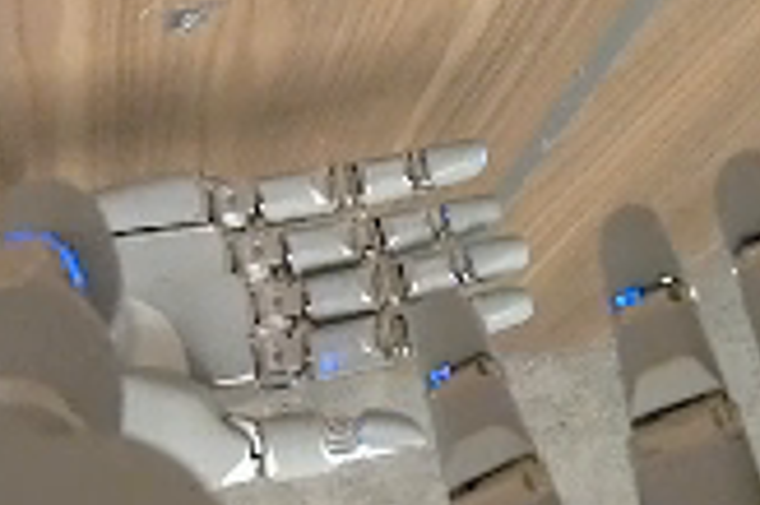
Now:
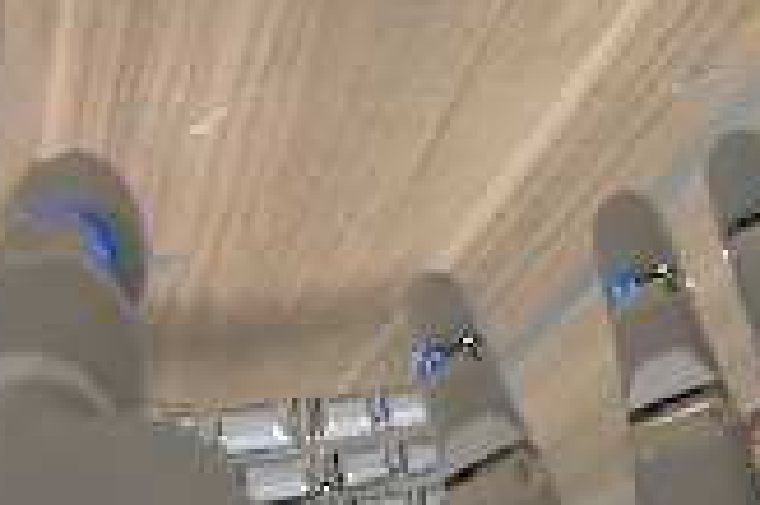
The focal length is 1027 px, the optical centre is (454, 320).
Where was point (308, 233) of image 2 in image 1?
out of view
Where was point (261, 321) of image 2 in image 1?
[304, 83]
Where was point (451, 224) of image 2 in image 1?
out of view
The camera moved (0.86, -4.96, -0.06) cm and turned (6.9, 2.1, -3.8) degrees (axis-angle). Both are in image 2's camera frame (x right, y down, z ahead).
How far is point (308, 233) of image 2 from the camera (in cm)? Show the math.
Match in image 1: out of view, so can't triangulate
Depth by eye: about 43.0 cm
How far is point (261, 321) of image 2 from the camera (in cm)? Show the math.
Match in image 1: (304, 83)
Lens distortion: small, but non-square pixels can throw off triangulation
Depth by eye: about 49.4 cm
